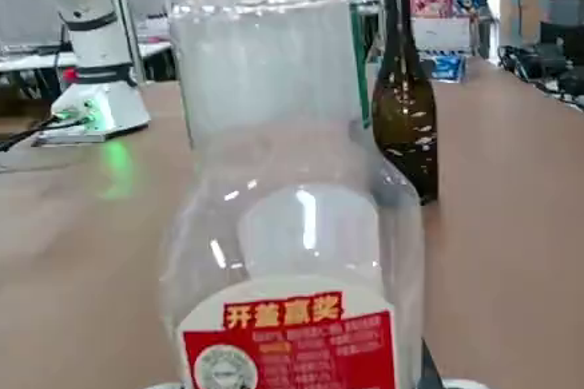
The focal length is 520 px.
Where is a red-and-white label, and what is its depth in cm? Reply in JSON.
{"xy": [296, 376], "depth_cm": 10.1}
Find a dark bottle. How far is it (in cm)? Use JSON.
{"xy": [402, 96], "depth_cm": 63.2}
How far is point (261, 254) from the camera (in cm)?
9.9
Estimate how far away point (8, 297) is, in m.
0.534
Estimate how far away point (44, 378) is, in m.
0.414
